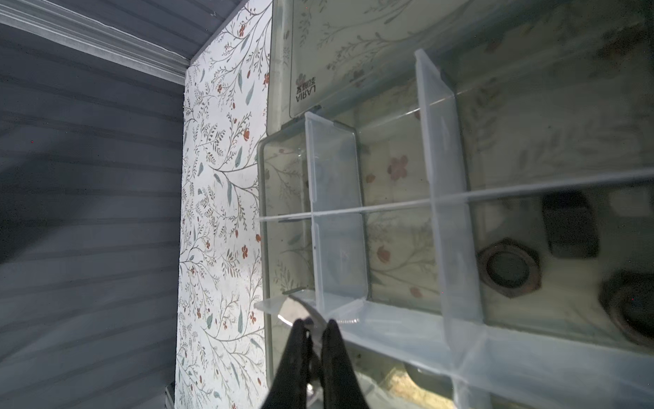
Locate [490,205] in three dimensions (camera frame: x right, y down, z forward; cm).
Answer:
(8.9, 0.0, 13.4)

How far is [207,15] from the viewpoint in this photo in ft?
1.346

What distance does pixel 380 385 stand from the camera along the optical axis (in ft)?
0.591

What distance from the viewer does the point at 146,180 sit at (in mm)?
525

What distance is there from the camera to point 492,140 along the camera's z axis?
134mm

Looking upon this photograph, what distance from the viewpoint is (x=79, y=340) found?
0.457 metres

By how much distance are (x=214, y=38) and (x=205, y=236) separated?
328 mm

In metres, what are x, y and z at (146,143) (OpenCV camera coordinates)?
(-0.417, -0.131, 0.520)

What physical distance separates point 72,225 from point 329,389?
62.3cm

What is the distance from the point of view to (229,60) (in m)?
0.360

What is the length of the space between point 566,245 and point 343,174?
0.388ft

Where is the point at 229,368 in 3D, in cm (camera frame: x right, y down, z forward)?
(-14.4, 22.4, 34.6)

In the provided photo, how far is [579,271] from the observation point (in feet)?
0.370

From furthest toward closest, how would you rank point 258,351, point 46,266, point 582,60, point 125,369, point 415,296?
point 125,369, point 46,266, point 258,351, point 415,296, point 582,60

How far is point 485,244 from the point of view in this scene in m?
0.135

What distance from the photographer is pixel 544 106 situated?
0.121 metres

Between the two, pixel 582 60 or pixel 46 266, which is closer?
pixel 582 60

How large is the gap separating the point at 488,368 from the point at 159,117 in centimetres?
68.7

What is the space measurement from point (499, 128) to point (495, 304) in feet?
0.292

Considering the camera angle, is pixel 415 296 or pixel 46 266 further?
pixel 46 266

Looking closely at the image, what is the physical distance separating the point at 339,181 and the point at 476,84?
97mm

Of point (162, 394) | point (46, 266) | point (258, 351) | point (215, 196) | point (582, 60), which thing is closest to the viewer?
point (582, 60)

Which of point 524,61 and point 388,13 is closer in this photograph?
point 524,61
